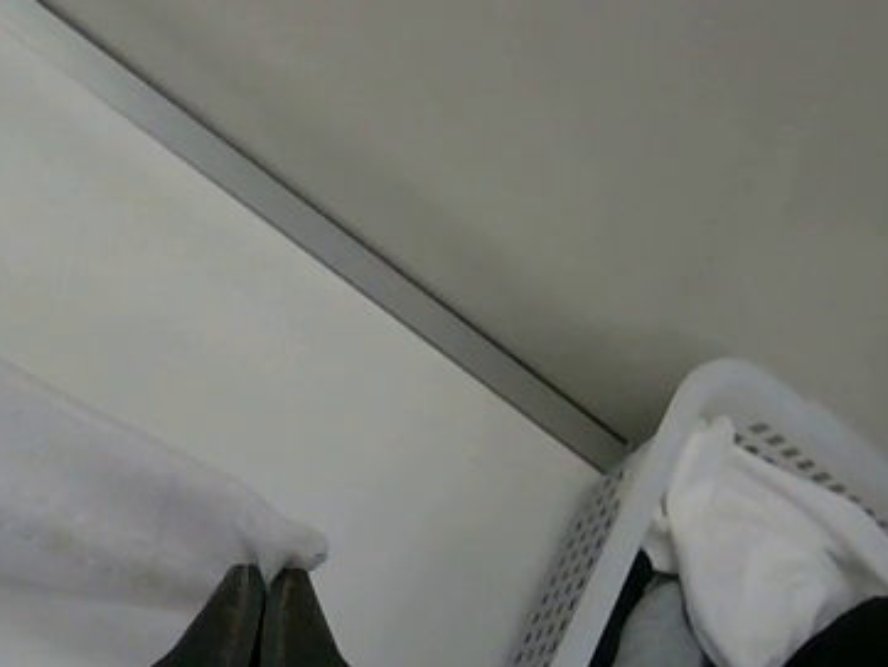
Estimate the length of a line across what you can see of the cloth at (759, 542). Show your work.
True span ~ 10.0 cm
Endpoints: (687, 442), (821, 627)
Span in pixels = sqrt((821 - 687)**2 + (627 - 442)**2) = 228 px
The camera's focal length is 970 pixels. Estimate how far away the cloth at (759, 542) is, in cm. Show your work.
Depth = focal length * true span / span in pixels = 970 * 10.0 / 228 = 42.5 cm
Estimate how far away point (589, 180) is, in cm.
37.9
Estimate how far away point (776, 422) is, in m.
0.432
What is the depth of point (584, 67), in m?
0.331
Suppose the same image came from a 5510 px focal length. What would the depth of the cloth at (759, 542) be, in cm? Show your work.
Depth = focal length * true span / span in pixels = 5510 * 10.0 / 228 = 241.7 cm
